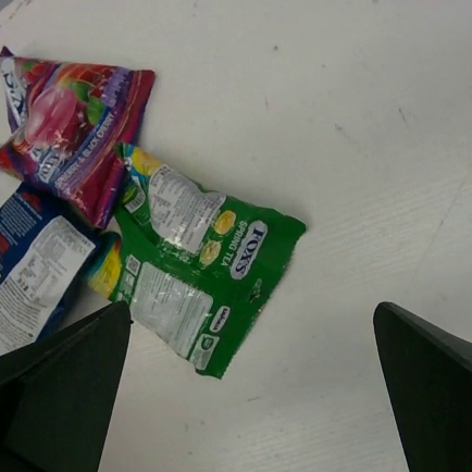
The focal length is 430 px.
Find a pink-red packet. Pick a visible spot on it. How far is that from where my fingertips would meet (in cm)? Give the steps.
Where the fingertips would meet: pixel (251, 313), depth ≈ 14.9 cm
Pink-red packet: pixel (71, 111), depth ≈ 32.8 cm
Ahead = object depth - fingertip depth = 32.8 - 14.9 = 17.9 cm
Right of the fingertips ≈ -14.1 cm
Down from the fingertips ≈ -13.4 cm
Total distance = √(ahead² + right² + down²) = √(17.9² + (-14.1)² + (-13.4)²) = 26.4 cm
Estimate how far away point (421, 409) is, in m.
0.109
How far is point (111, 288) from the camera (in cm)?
33.1
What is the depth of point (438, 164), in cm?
28.0
